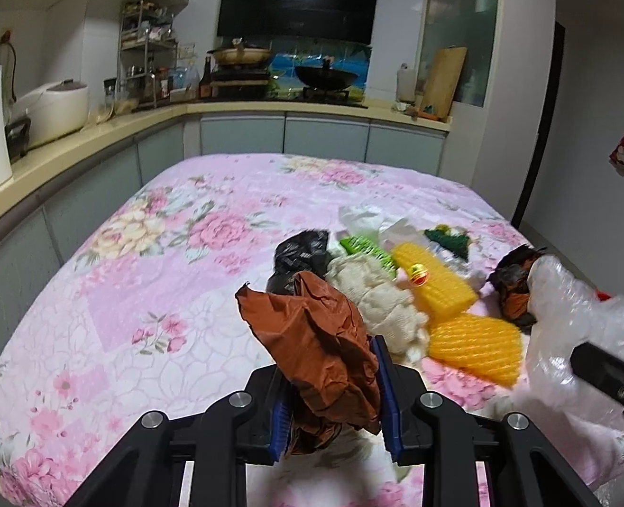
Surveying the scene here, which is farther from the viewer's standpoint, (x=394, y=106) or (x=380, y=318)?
(x=394, y=106)

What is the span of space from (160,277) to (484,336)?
0.288 meters

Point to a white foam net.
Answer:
[380,296]

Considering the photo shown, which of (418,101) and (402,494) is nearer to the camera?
(402,494)

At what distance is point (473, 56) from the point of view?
3.005 ft

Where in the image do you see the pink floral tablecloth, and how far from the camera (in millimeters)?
(167, 268), 269 millimeters

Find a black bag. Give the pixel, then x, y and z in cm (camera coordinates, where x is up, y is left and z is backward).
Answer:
[299, 258], at (-0.4, 0.9, -22.4)

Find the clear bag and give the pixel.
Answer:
[584,310]

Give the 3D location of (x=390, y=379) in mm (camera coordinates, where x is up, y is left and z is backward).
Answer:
(-40, -24, -84)

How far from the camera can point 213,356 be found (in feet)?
0.612

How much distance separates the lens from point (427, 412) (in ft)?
0.216

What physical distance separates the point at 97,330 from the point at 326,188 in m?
0.381

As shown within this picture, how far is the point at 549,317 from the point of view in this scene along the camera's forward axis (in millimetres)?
101

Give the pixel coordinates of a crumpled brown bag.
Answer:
(318, 339)

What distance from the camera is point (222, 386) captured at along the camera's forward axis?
0.547ft

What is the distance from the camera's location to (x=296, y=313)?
0.279ft

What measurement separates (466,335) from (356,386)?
0.148 meters

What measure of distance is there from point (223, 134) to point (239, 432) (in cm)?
125.8

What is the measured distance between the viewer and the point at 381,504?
0.106m

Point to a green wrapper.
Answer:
(366, 249)

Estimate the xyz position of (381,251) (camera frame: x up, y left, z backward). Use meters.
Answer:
(0.002, -0.062, -0.256)

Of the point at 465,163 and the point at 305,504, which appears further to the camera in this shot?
the point at 465,163

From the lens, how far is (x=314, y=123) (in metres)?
1.151
